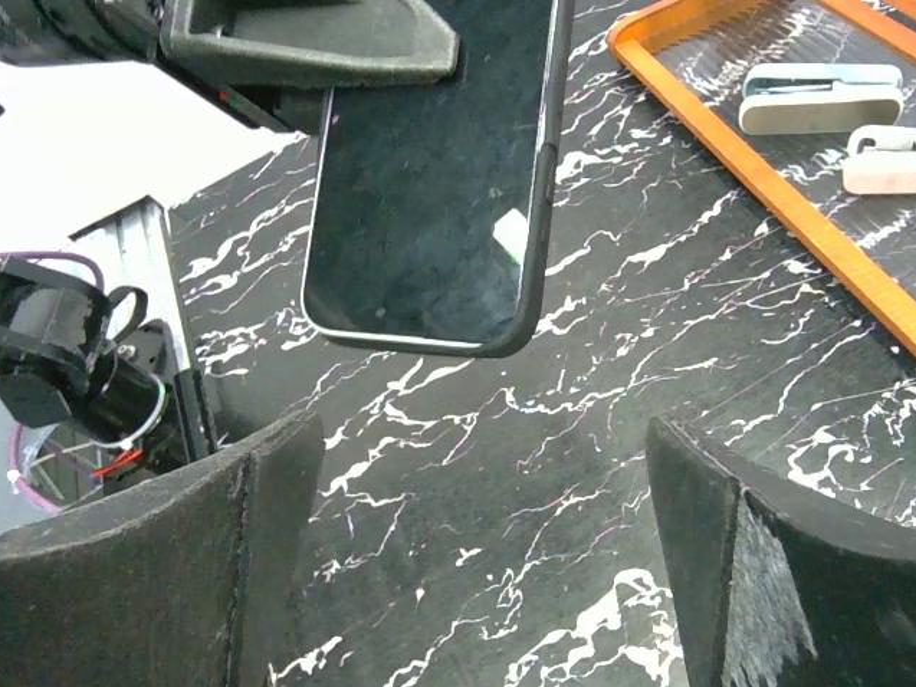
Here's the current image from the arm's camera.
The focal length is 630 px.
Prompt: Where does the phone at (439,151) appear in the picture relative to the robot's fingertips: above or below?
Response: above

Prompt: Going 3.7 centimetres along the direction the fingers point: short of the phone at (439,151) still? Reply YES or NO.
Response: YES

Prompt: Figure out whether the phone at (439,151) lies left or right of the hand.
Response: left

